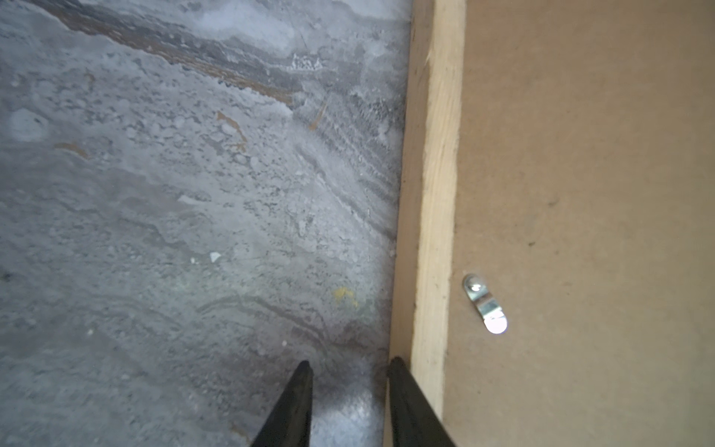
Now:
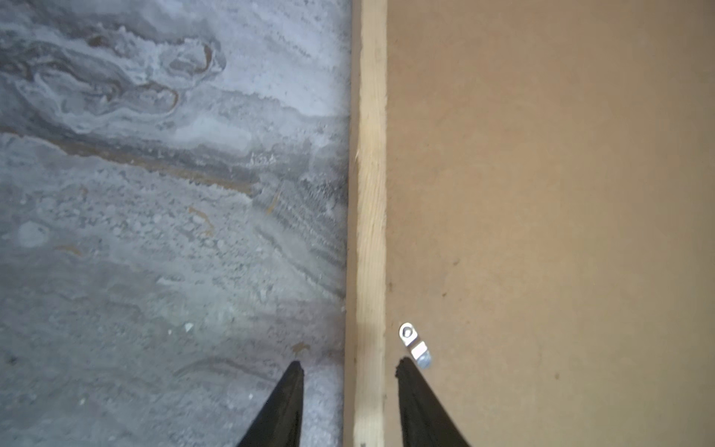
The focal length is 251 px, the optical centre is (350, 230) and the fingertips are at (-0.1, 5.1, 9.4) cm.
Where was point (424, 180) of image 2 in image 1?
[509, 95]
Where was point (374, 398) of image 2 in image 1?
[435, 352]
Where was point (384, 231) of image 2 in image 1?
[456, 155]
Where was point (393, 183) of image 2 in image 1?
[464, 100]
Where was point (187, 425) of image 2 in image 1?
[211, 369]
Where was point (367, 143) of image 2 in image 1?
[442, 42]
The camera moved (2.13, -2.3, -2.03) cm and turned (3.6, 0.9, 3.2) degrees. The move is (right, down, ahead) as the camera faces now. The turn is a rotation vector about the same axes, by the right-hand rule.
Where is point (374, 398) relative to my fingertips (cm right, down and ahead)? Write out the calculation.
Same point in image 1: (435, 352)
Lens distortion: small
Corrected for the turn = (435, 352) rotated by (-3.6, -0.9, -3.2) degrees = (441, 366)
Disparity in x = 441 - 374 = 67 px
Pixels from centre = 441 - 350 = 91 px
Depth = (focal length * move right - pixels from centre * move ahead) / disparity = (251 * 2.13 - 91 * (-2.03)) / 67 = (534.63 - (-184.73)) / 67 = 719.36 / 67 = 10.7 cm
Right of the camera: about 1.1 cm
Down from the camera: about 6.7 cm
From the fingertips = (right, down, depth) - fingertips = (1.1, 6.7, 10.7) - (-0.1, 5.1, 9.4) = (1.2, 1.6, 1.3) cm
Would the fingertips close on that exact spot? no
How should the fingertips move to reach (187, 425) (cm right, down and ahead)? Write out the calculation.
Same point in image 1: (211, 369)
Lens distortion: small, but non-square pixels can throw off triangulation
Estimated depth: about 11.1 cm
Right of the camera: about -7.2 cm
Down from the camera: about 8.1 cm
From the fingertips = (right, down, depth) - fingertips = (-7.2, 8.1, 11.1) - (-0.1, 5.1, 9.4) = (-7.1, 3.0, 1.7) cm
Would the fingertips close on that exact spot? no
